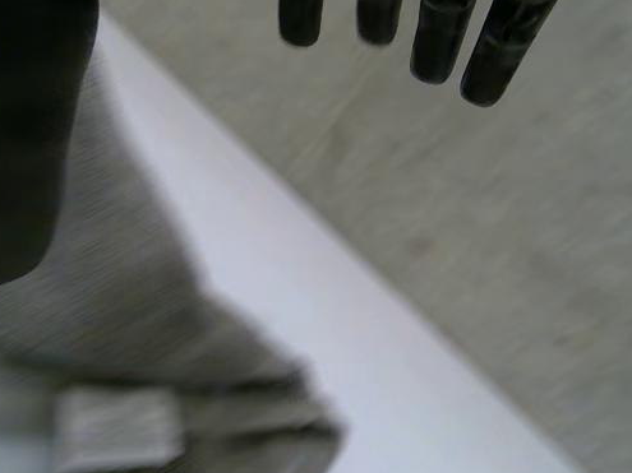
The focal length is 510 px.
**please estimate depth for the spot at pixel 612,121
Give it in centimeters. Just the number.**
58.7

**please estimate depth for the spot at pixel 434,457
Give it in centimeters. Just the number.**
44.2

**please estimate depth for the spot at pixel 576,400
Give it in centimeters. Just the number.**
63.7

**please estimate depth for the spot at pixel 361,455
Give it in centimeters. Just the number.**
37.9

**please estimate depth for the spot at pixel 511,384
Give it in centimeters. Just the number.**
66.3

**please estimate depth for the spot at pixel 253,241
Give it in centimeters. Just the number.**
53.5

